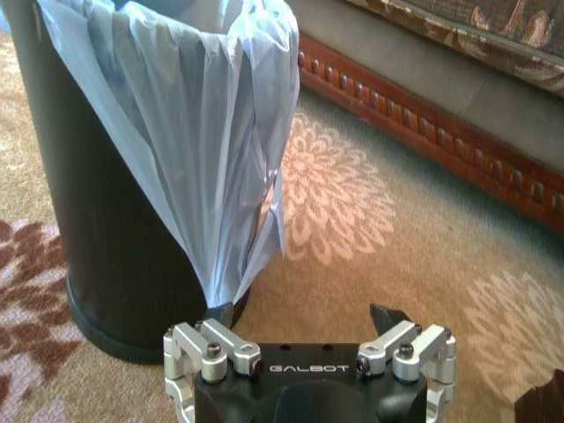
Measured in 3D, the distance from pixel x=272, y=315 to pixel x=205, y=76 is 10.8 inches.
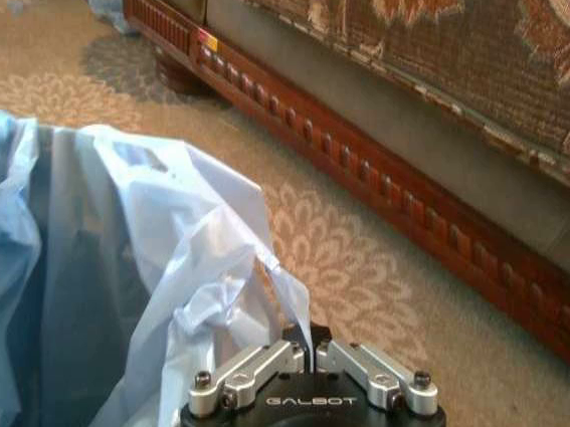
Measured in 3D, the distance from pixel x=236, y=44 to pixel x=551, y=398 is 28.2 inches.
